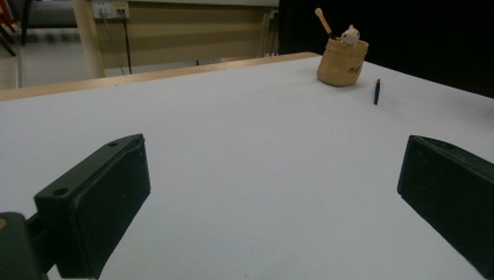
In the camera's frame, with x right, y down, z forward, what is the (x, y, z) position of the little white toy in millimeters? (179, -174, 425)
